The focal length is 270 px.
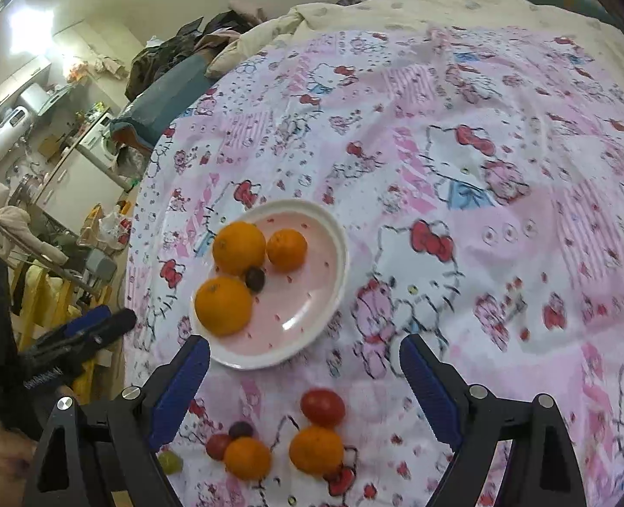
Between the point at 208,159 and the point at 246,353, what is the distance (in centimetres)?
36.5

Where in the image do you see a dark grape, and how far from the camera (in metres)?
[255, 279], 0.285 metres

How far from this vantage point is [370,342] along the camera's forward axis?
0.209 m

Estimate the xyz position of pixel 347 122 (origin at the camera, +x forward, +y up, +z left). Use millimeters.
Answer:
(375, 203, -55)

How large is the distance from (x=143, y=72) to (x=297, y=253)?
89.2cm

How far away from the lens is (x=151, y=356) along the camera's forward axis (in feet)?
0.893

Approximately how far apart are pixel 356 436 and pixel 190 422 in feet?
0.599

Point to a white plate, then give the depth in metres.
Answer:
[328, 290], 0.250 metres

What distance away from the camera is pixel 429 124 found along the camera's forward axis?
298mm

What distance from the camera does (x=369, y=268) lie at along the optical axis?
240 mm

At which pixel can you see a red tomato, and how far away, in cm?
[323, 407], 18.2 cm

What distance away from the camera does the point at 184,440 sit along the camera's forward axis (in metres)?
0.215

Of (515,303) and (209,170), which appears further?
(209,170)

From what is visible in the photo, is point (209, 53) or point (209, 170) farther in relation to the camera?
point (209, 53)

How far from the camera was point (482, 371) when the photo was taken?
6.13 inches

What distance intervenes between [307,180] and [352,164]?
6.1cm

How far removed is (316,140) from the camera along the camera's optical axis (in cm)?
36.1

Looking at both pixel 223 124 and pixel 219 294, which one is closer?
pixel 219 294

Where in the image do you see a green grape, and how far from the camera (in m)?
[171, 461], 0.188 m

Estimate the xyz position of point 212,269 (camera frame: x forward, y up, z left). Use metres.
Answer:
(0.317, -0.019, 0.124)

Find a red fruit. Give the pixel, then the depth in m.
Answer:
(218, 446), 0.189 m

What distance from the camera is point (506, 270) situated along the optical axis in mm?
187
